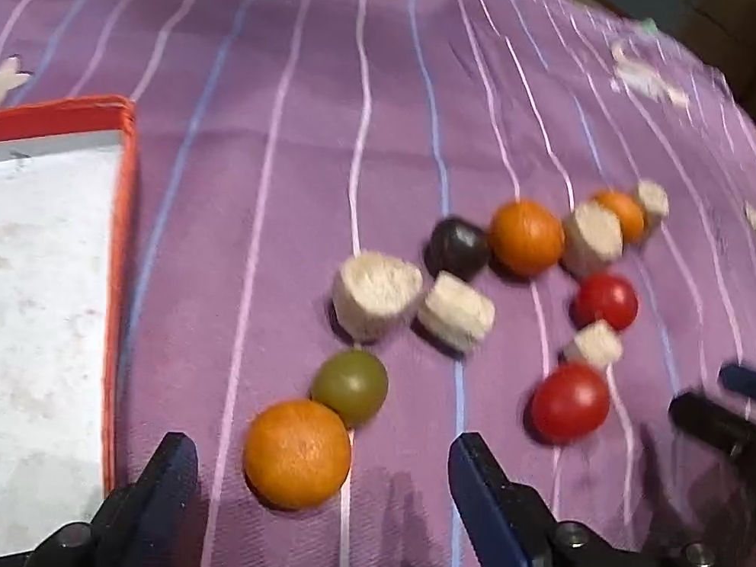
the purple striped cloth vs the green fruit nearer: green fruit
width (the big orange mandarin @ <297, 445>) (millimeters): 34
the small orange citrus @ <628, 211> range from camera (millimeters): 210
camera-to-big orange mandarin @ <297, 445> distance (millimeters): 138
